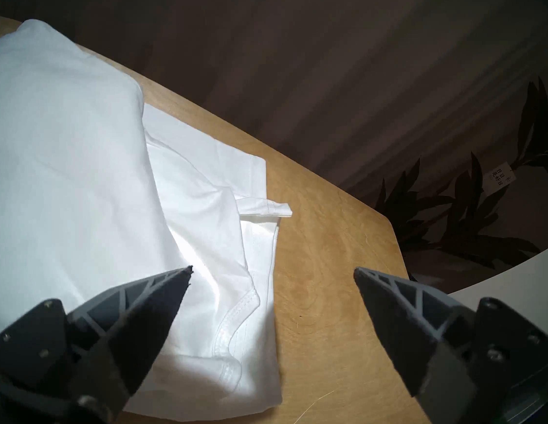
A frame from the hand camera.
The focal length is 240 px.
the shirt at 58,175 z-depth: 13.7 centimetres
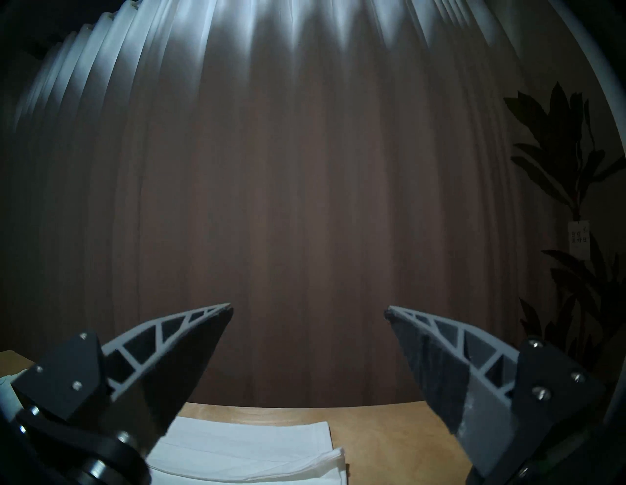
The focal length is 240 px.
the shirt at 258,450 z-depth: 26.1 centimetres
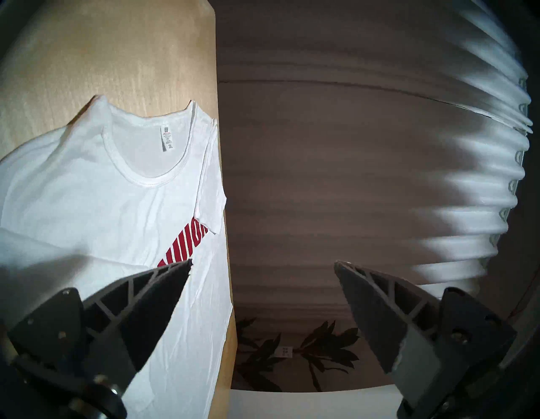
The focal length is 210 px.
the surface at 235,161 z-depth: 104.8 centimetres
